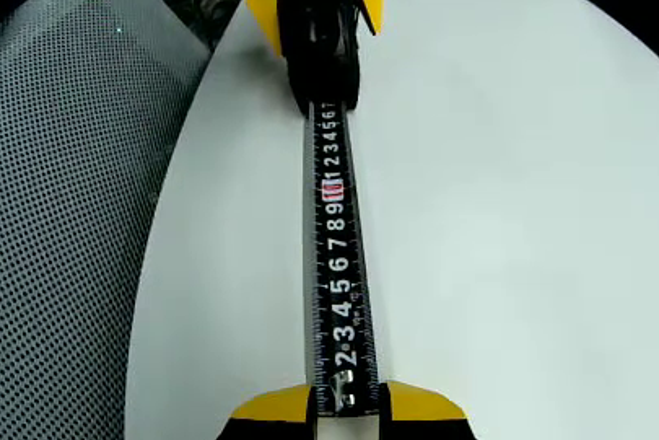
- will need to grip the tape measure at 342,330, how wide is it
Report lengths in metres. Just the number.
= 0.022
